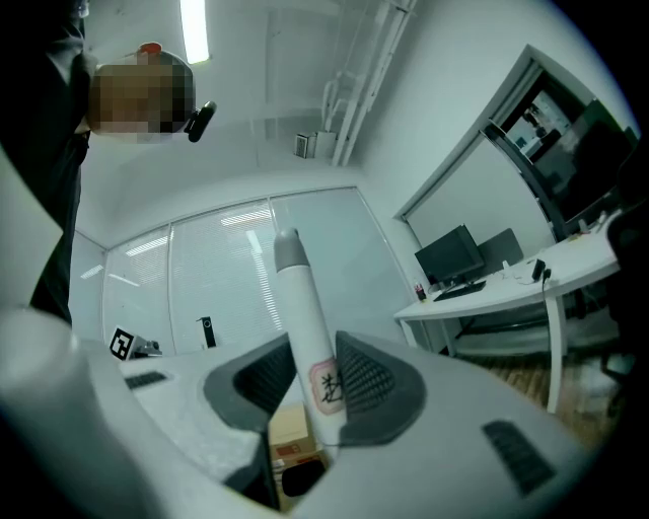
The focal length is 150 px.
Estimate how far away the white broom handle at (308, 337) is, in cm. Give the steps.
Physical span ≈ 2.3 cm
Edge pixels: (290, 342), (328, 332)
Span in pixels = √((328 − 290)² + (342 − 332)²) = 39 px
Depth = focal length × physical span / span in pixels = 150 × 2.3 / 39 = 8.8 cm
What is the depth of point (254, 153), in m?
1.823
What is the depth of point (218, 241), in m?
1.313
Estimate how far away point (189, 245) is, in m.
1.229
